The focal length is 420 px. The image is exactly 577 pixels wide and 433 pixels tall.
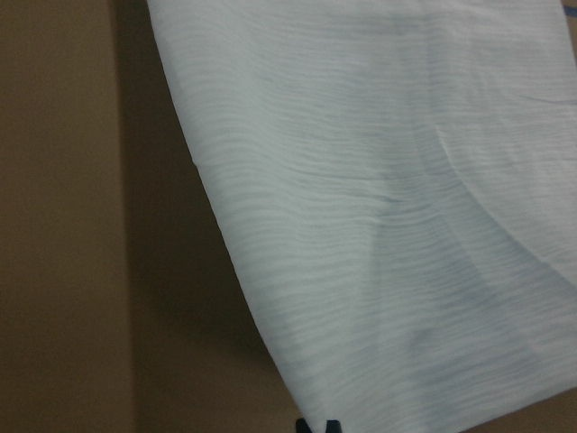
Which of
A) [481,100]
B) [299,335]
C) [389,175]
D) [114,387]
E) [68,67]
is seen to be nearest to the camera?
[299,335]

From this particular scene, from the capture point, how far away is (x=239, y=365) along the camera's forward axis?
0.23 meters

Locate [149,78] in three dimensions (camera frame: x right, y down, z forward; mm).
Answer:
(-82, -82, 245)

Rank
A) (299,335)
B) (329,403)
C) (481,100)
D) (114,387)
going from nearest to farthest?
(329,403)
(299,335)
(114,387)
(481,100)

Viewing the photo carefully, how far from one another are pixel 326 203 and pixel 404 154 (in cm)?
7.1

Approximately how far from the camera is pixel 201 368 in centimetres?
22.6

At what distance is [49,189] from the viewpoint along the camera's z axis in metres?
0.22

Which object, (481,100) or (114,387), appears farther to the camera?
(481,100)

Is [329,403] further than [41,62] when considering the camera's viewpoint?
No

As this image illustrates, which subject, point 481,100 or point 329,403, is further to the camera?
point 481,100

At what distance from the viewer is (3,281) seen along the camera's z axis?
0.672ft

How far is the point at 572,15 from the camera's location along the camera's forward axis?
37.4 cm

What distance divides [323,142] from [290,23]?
8.3 centimetres

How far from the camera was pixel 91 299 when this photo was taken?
0.708 ft

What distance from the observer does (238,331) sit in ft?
0.77

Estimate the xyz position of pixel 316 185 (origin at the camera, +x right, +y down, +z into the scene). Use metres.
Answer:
(0.017, -0.020, 0.255)

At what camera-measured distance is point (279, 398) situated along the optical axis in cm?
23.4

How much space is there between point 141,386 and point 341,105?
0.20 meters

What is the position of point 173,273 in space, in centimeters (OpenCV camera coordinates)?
(-6.3, 3.0, 23.0)

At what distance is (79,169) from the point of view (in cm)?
22.5

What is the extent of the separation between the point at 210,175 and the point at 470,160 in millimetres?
197

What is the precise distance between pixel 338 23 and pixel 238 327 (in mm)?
211

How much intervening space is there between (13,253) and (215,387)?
124mm
